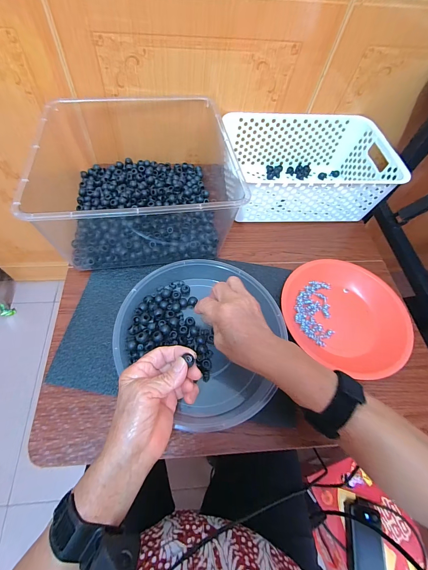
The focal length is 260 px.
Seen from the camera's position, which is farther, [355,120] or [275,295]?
[355,120]

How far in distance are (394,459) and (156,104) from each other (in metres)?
0.625

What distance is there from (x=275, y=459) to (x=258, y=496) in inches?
2.46

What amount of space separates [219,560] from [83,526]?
166 millimetres

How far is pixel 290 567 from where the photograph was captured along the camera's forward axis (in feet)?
1.082

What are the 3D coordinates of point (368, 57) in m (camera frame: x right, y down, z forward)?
(0.268, -0.399, 0.469)

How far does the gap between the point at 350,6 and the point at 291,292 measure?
17.58 inches

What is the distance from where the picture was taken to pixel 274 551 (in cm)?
34.1

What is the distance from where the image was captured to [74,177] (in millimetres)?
573

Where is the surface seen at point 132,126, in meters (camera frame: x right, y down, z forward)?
(-0.171, -0.330, 0.520)

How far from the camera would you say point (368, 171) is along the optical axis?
55.4 cm

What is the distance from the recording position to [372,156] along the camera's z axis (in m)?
0.541

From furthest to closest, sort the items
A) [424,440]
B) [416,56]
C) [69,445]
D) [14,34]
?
[416,56] → [14,34] → [69,445] → [424,440]

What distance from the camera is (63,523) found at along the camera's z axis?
0.220m

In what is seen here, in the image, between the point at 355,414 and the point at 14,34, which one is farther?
the point at 14,34

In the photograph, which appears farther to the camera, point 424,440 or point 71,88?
point 71,88

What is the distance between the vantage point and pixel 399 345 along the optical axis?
410mm

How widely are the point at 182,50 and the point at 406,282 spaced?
609 mm

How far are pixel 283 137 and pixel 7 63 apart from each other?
1.705ft

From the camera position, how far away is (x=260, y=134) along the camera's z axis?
554mm

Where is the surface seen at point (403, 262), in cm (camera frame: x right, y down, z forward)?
(39.9, -5.1, 58.3)

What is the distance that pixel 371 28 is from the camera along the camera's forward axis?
0.433 m

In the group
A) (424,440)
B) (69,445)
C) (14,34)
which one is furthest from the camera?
(14,34)
